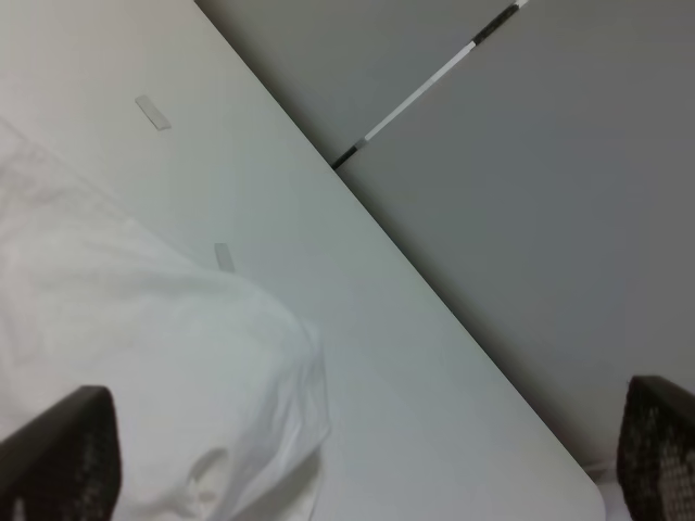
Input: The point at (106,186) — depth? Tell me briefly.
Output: Roughly 48.0 cm.
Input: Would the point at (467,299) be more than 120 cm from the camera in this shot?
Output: no
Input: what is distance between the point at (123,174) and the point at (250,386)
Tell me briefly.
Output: 18.3 cm
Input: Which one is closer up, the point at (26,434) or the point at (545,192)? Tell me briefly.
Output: The point at (26,434), by the look of it.
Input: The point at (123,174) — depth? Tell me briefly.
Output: 49.1 cm, roughly.
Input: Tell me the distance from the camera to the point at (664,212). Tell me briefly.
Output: Looks like 49.1 cm.
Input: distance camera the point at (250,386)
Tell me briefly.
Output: About 48.8 cm from the camera.
